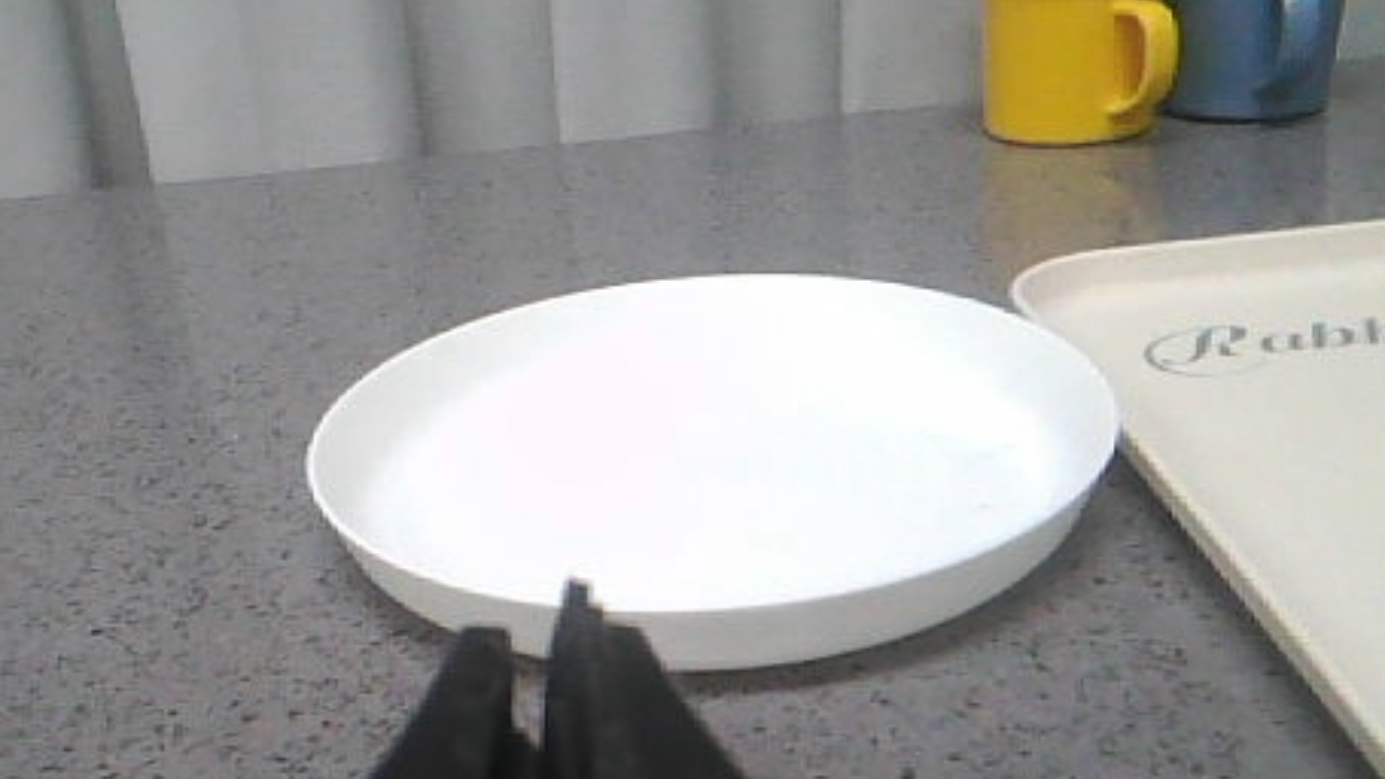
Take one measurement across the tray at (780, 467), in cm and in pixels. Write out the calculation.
Physical size ~ 17.1 cm
Edge pixels: (308, 471), (1100, 471)
Size in the image = 1100 - 308 = 792 px
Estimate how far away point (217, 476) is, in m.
0.395
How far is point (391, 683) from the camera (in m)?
0.292
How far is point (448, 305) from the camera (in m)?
0.511
